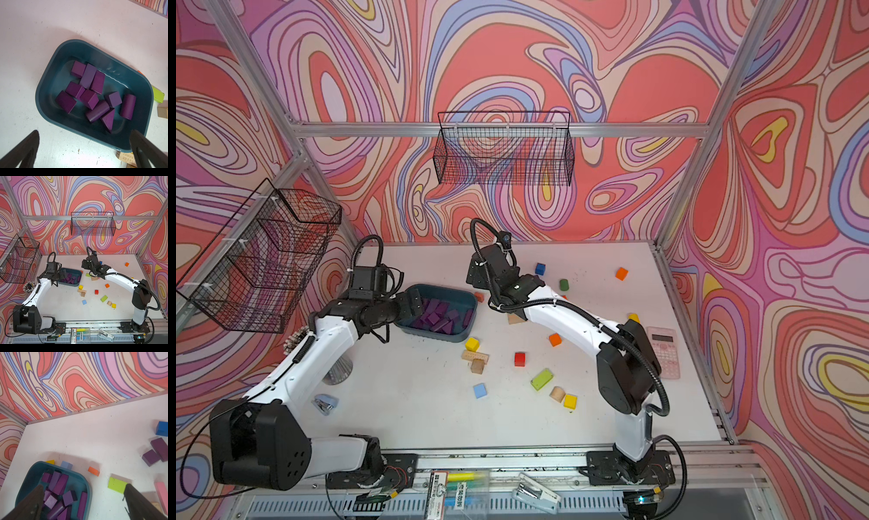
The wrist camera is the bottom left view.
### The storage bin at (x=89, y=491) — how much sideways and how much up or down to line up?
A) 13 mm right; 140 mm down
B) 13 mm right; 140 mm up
A) 13 mm right; 140 mm down

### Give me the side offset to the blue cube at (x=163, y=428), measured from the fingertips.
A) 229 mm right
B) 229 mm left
A) 229 mm right

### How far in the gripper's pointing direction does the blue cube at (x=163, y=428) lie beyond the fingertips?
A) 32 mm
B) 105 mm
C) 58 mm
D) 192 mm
D) 192 mm

